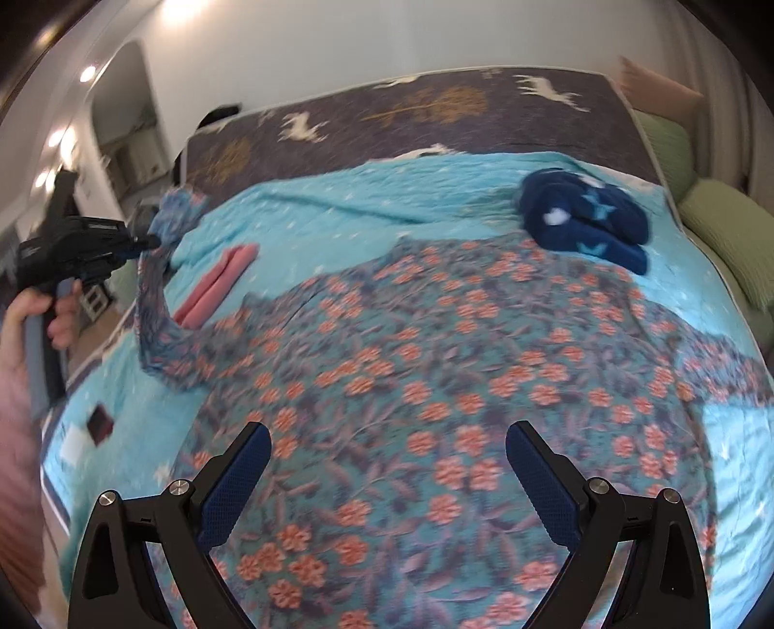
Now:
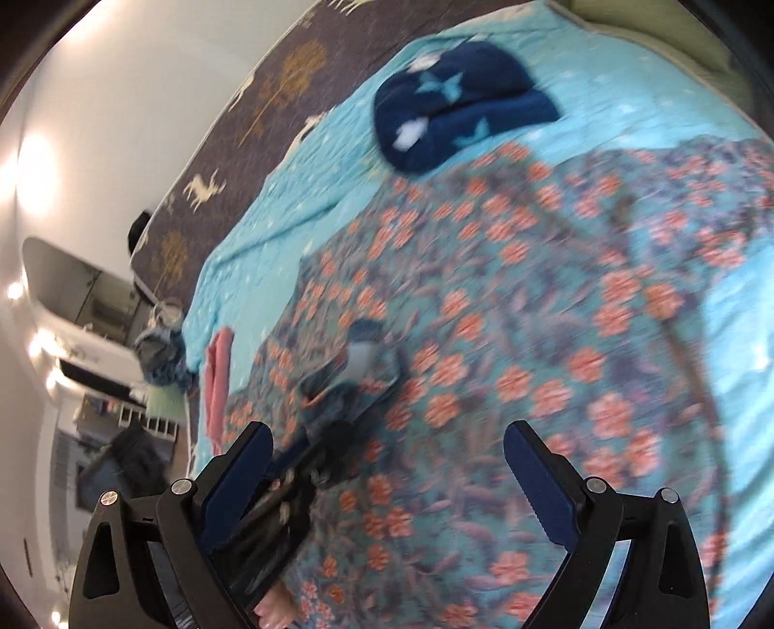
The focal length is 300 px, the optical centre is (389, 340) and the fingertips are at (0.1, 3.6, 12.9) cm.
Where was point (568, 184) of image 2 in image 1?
[649, 311]
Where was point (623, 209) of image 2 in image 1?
[673, 341]
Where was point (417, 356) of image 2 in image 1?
[525, 353]
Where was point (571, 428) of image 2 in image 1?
[633, 435]
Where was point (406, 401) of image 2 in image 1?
[514, 378]
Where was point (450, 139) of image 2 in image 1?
[577, 240]
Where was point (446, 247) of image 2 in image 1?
[558, 301]
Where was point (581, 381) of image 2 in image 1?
[640, 411]
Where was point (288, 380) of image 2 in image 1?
[351, 315]
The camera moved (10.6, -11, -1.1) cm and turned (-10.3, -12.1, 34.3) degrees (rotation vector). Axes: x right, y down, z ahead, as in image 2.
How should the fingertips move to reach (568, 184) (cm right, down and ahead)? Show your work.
Same point in image 1: (649, 311)
Lens distortion: too large to triangulate
Estimated depth ≈ 14.8 cm
Right of the camera ≈ 11.6 cm
Down from the camera ≈ -10.1 cm
Offset = (right, down, depth) − fingertips = (11.6, -10.1, 14.8) − (0.1, 3.6, 12.9) = (11.5, -13.7, 1.9) cm
Between the fingers? no
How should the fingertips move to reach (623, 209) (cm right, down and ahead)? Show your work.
Same point in image 1: (673, 341)
Lens distortion: too large to triangulate
Estimated depth ≈ 12.2 cm
Right of the camera ≈ 13.7 cm
Down from the camera ≈ -7.7 cm
Offset = (right, down, depth) − fingertips = (13.7, -7.7, 12.2) − (0.1, 3.6, 12.9) = (13.6, -11.3, -0.7) cm
Between the fingers? no
